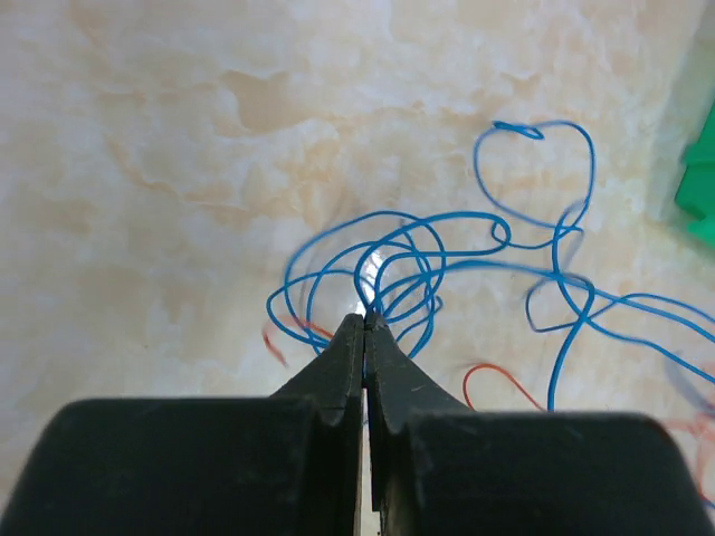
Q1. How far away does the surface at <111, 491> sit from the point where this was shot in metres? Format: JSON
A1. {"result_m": 0.030}

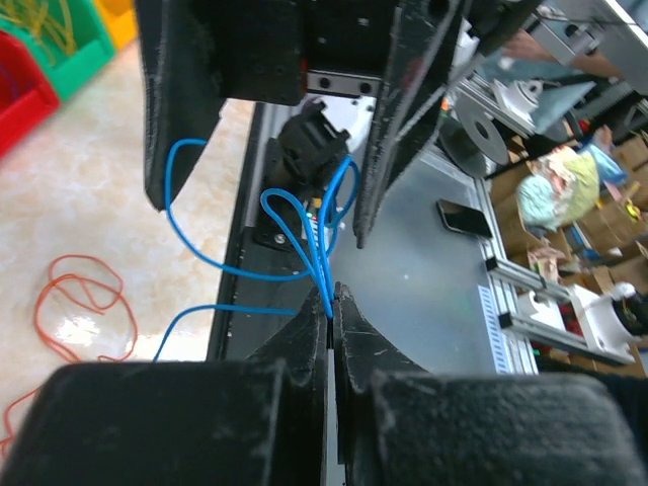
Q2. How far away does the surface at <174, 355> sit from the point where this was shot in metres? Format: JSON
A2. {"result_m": 0.398}

